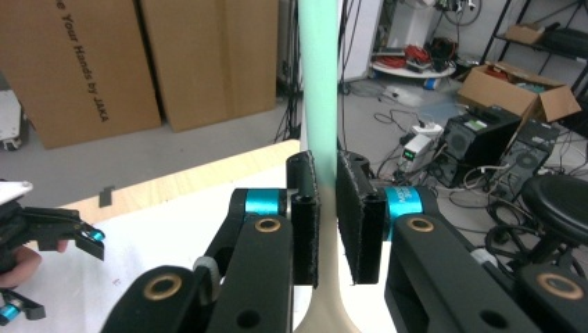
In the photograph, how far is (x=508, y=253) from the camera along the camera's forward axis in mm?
1296

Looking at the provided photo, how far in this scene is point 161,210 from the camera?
1.777 feet

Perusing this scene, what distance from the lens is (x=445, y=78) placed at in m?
2.946

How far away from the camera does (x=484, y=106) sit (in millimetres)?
2347

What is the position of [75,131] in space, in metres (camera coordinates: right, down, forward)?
(-1.226, -0.196, 1.682)

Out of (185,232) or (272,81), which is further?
(272,81)

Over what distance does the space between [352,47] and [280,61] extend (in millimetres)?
599

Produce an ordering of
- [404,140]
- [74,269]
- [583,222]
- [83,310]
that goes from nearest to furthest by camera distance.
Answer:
1. [83,310]
2. [74,269]
3. [583,222]
4. [404,140]

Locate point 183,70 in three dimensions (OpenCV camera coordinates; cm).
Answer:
(-63.0, -55.1, 172.5)

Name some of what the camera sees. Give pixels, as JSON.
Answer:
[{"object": "mint-and-cream spatula", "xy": [321, 104]}]

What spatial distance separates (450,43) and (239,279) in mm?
3280

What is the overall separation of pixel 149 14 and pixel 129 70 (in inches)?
13.41

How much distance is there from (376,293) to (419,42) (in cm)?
288.5

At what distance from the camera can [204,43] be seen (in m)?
1.707

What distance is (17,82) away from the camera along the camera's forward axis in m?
1.428

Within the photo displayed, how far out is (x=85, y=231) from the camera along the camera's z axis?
1.155 ft

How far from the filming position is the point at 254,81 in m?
2.031

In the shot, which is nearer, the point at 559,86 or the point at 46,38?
the point at 46,38
